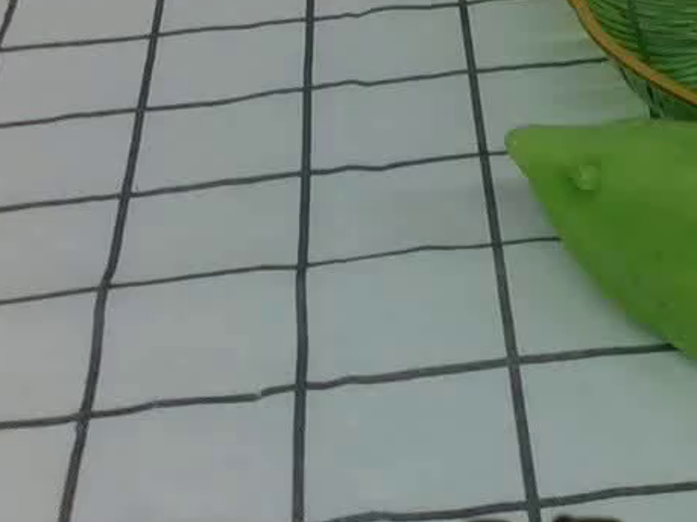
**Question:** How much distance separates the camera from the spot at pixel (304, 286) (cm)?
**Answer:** 32.5 cm.

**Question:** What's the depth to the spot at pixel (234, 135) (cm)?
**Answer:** 37.4 cm.

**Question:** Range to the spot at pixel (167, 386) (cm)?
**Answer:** 30.6 cm.

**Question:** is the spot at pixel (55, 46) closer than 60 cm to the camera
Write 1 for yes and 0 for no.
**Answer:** 1

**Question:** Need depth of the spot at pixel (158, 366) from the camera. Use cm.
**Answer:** 31.1 cm.

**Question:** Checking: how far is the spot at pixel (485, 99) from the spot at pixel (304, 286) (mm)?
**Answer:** 84 mm.

